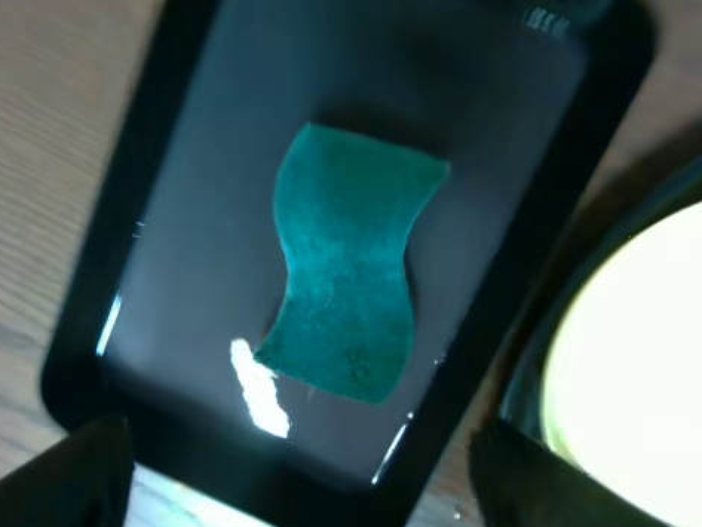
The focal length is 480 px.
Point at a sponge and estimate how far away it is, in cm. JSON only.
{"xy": [346, 282], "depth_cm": 21.7}
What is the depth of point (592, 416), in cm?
23.9
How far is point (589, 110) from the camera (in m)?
0.213
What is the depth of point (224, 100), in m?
0.237
